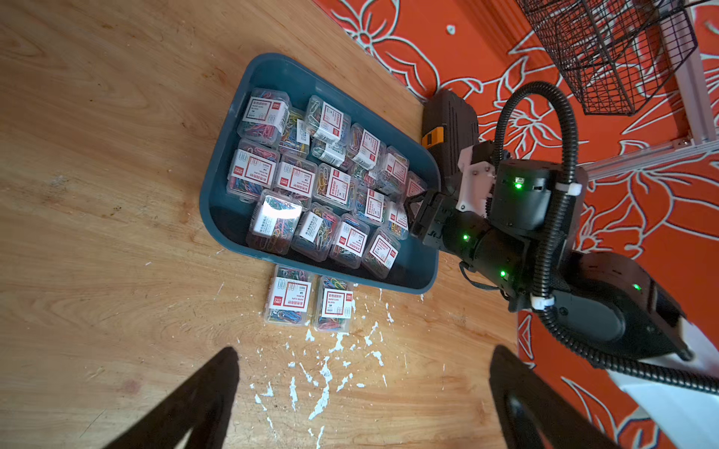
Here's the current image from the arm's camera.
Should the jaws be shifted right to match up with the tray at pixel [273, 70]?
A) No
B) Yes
A
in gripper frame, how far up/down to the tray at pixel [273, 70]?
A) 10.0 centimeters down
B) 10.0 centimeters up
B
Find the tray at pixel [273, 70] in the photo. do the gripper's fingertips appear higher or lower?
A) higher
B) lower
B
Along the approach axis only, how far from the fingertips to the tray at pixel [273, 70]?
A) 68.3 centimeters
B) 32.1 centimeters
B
